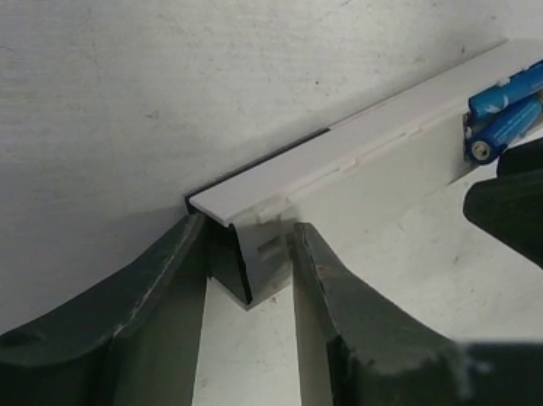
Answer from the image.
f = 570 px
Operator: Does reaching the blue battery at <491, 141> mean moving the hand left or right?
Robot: Right
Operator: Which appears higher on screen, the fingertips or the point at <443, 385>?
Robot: The fingertips
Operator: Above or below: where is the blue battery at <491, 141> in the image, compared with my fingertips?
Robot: Above
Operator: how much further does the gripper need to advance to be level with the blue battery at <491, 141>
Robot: 4.2 cm
